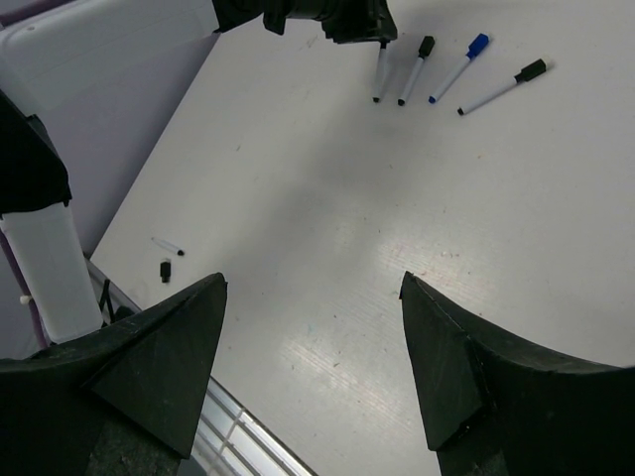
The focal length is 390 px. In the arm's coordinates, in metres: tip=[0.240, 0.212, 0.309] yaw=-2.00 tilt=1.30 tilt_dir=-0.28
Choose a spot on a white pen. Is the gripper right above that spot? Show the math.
White pen: pixel (543, 64)
Spot straight below the gripper: (462, 353)
Error right in the image ≈ 0.132 m
Error up in the image ≈ 0.310 m
Image right, in the arm's axes = (cos(yaw), sin(yaw)) = (cos(-2.00), sin(-2.00)) = (-0.416, -0.909)
Image up, in the arm's axes = (-sin(yaw), cos(yaw)) = (0.909, -0.416)
Move = error right × image right + error up × image up = 0.132 × (-0.416, -0.909) + 0.310 × (0.909, -0.416) = (0.227, -0.249) m
New position = tip + move = (0.240, 0.212) + (0.227, -0.249) = (0.467, -0.037) m
Length of the move = √(0.227² + (-0.249)²) = 0.337 m
Lined up (within 0.02 m)? 0.337 ≥ 0.02, so no
